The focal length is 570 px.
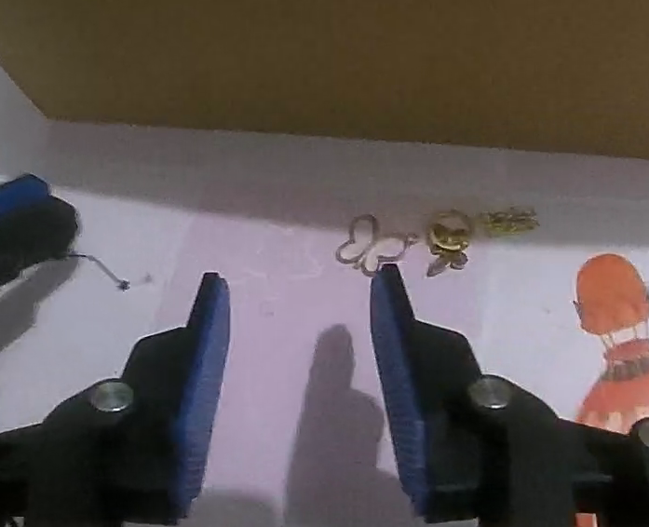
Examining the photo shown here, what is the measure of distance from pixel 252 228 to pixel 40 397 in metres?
0.089

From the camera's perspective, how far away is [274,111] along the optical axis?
0.564ft

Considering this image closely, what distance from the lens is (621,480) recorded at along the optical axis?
0.232ft

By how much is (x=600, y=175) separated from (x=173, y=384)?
0.427ft

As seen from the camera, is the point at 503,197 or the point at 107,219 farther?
the point at 107,219

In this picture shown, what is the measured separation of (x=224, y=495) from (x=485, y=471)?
8.9cm

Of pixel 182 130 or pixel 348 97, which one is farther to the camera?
pixel 182 130

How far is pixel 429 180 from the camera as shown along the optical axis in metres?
0.166

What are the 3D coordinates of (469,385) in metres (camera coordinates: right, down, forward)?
(0.022, 0.020, 0.087)

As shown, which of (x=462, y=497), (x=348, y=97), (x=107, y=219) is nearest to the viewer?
(x=462, y=497)

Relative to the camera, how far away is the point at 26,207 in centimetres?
15.5

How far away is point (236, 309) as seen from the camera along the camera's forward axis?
0.538 feet

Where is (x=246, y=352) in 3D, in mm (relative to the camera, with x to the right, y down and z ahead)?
(-21, 25, 158)

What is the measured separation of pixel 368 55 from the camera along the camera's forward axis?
13.6 centimetres

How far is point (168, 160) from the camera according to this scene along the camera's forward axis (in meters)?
0.193

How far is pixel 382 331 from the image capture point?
0.115 m

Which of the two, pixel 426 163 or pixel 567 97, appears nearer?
pixel 567 97

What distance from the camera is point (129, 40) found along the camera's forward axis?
5.96 inches

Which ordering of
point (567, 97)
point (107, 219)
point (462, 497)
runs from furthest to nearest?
point (107, 219) > point (567, 97) > point (462, 497)

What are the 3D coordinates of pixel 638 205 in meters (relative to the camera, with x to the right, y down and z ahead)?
(0.090, -0.013, 0.146)

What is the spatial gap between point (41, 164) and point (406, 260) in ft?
0.490

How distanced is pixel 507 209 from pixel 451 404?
0.087m
